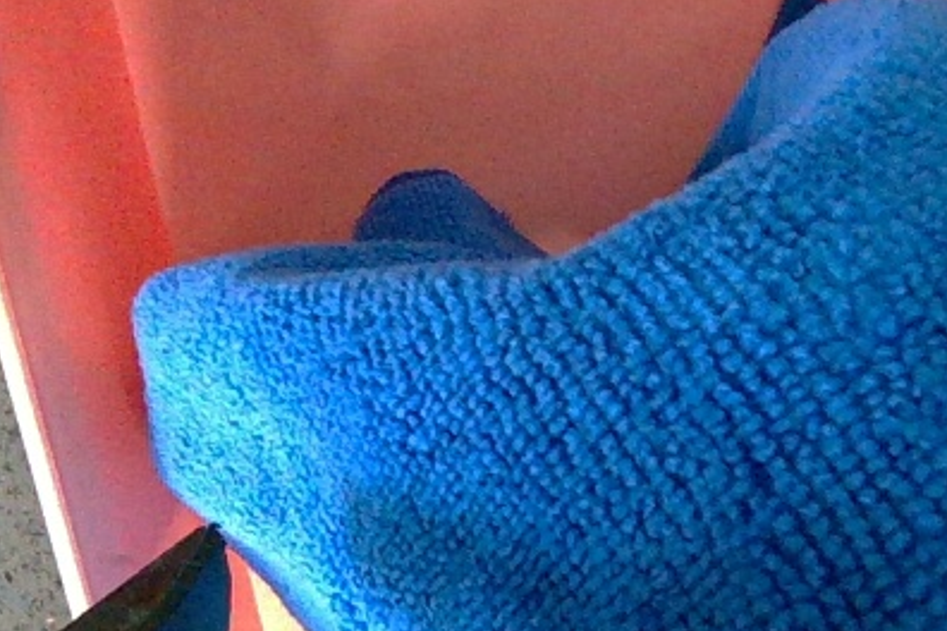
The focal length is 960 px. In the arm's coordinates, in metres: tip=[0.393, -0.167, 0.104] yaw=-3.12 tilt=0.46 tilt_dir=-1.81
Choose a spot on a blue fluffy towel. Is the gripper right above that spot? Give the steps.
Blue fluffy towel: pixel (821, 476)
Where the gripper would land: (606, 559)
Gap right in the picture ≈ 0.008 m
Gap up in the picture ≈ 0.016 m
Picture right, in the arm's axes = (cos(yaw), sin(yaw)) = (cos(-3.12), sin(-3.12)) = (-1.000, -0.022)
Picture up, in the arm's axes = (-sin(yaw), cos(yaw)) = (0.022, -1.000)
Move = gap right × picture right + gap up × picture up = 0.008 × (-1.000, -0.022) + 0.016 × (0.022, -1.000) = (-0.008, -0.016) m
Target = tip + move = (0.393, -0.167) + (-0.008, -0.016) = (0.385, -0.183) m
Length of the move = √((-0.008)² + (-0.016)²) = 0.018 m
Lined up (within 0.02 m)? 0.018 < 0.02, so yes
